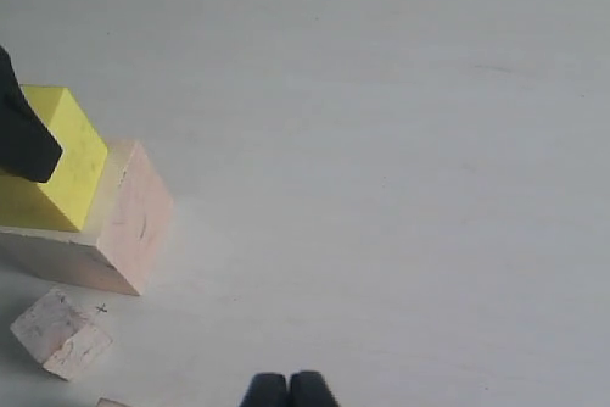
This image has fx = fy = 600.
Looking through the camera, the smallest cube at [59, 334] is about 14.9 inches away.
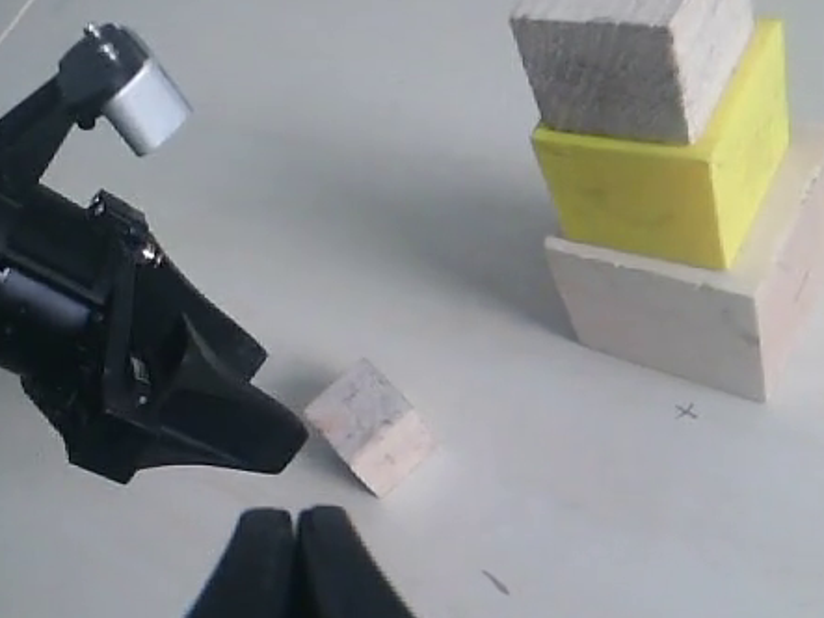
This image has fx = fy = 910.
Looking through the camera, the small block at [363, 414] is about 16.1 inches away.
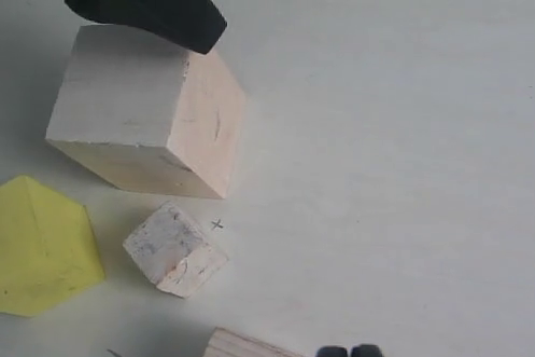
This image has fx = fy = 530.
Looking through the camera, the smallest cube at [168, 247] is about 12.5 inches away.
